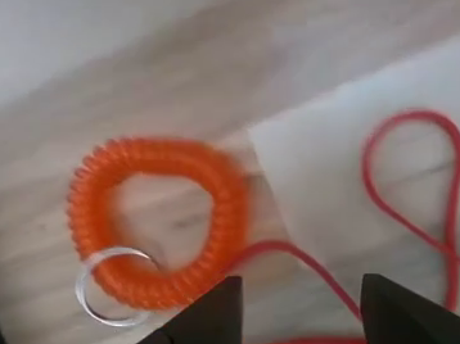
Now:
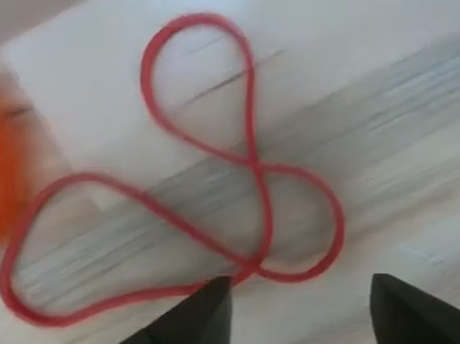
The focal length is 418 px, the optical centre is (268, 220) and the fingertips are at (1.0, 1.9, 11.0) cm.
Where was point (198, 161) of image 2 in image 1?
[397, 237]
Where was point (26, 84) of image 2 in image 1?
[261, 159]
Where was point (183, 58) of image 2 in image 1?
[400, 146]
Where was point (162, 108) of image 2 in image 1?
[375, 187]
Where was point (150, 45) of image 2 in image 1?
[373, 133]
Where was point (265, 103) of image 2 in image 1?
out of view
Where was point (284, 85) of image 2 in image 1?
out of view
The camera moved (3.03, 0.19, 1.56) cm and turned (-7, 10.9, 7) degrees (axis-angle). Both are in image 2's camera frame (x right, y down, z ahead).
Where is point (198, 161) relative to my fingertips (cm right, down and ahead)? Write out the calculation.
Match in image 1: (397, 237)
Lens distortion: small
Without the rotation = (397, 237) rotated by (7, -10.9, -7) degrees = (312, 176)
Shift in x = 312 - 198 = 114 px
Pixels from centre = 312 - 268 = 44 px
Depth = (focal length * move right - pixels from centre * move ahead) / shift = (418 * 3.03 - 44 * 1.56) / 114 = (1266.54 - 68.64) / 114 = 1197.9 / 114 = 10.5 cm
Right of the camera = (x - centre x) * depth / focal length = (198 - 268) * 10.5 / 418 = -1.8 cm
Down from the camera = (y - centre y) * depth / focal length = (161 - 220) * 10.5 / 418 = -1.5 cm
From the fingertips = (right, down, depth) - fingertips = (-1.8, -1.5, 10.5) - (1.0, 1.9, 11.0) = (-2.8, -3.4, -0.5) cm
Between the fingers? no
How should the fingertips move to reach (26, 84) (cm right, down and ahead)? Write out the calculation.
Match in image 1: (261, 159)
Lens distortion: small
Without the rotation = (261, 159) rotated by (7, -10.9, -7) degrees = (168, 110)
Shift in x = 168 - 26 = 142 px
Pixels from centre = 168 - 268 = -100 px
Depth = (focal length * move right - pixels from centre * move ahead) / shift = (418 * 3.03 - (-100) * 1.56) / 142 = (1266.54 - (-156)) / 142 = 1422.54 / 142 = 10.0 cm
Right of the camera = (x - centre x) * depth / focal length = (26 - 268) * 10.0 / 418 = -5.8 cm
Down from the camera = (y - centre y) * depth / focal length = (84 - 220) * 10.0 / 418 = -3.3 cm
From the fingertips = (right, down, depth) - fingertips = (-5.8, -3.3, 10.0) - (1.0, 1.9, 11.0) = (-6.8, -5.2, -1.0) cm
Between the fingers? no
